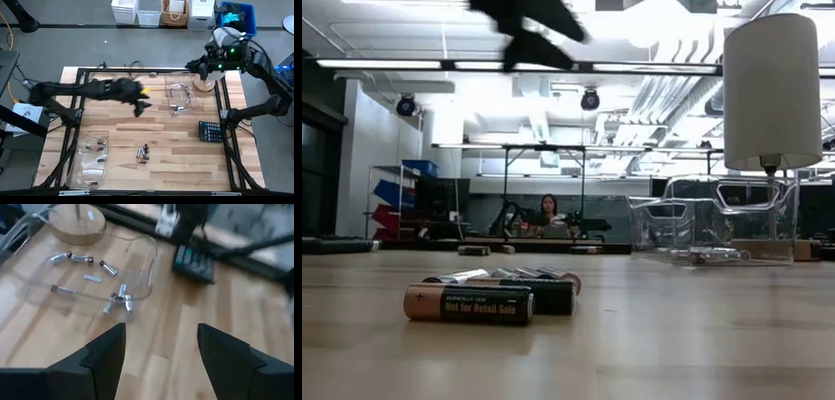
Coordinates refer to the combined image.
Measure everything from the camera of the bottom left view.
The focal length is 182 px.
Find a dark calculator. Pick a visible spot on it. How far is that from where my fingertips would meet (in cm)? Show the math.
Where the fingertips would meet: at (164, 332), depth ≈ 11.0 cm
Dark calculator: at (194, 260), depth ≈ 50.2 cm
Forward = object depth - fingertip depth = 50.2 - 11.0 = 39.2 cm
Right of the fingertips ≈ 11.9 cm
Down from the fingertips ≈ -13.1 cm
Straight-line distance = sqrt(forward^2 + right^2 + down^2) = sqrt(39.2^2 + 11.9^2 + (-13.1)^2) = 43.0 cm
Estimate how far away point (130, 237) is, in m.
0.53
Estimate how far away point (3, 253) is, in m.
0.39
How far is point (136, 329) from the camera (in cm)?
37.5
